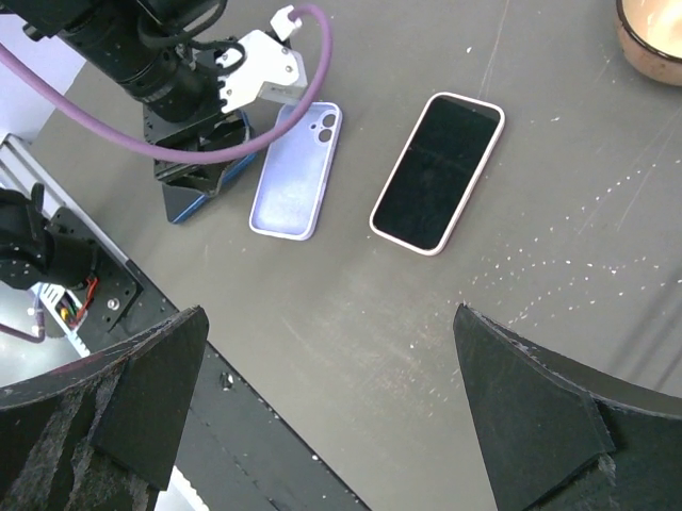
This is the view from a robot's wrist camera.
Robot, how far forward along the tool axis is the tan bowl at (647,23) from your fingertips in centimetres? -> 28.3 cm
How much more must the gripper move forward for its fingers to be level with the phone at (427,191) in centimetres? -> 21.6 cm
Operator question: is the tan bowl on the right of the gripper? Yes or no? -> yes
